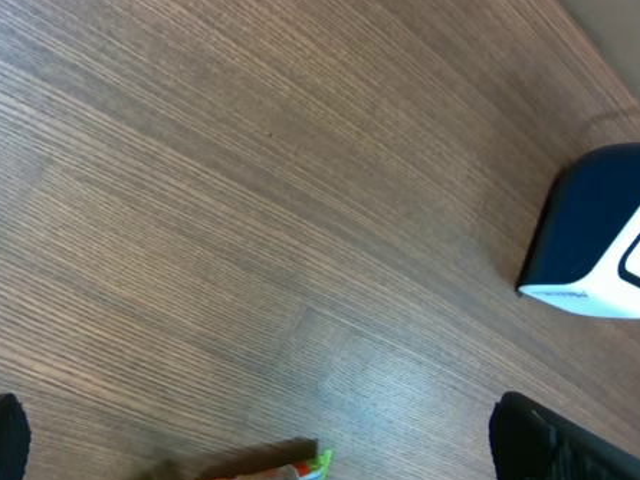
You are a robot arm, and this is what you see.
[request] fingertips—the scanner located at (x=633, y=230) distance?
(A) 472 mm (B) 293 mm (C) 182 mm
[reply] B
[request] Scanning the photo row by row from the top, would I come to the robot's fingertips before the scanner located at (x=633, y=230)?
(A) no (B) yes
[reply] A
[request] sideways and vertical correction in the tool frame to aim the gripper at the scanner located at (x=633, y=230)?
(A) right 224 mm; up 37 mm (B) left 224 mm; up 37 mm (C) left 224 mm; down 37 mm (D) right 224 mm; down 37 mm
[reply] D
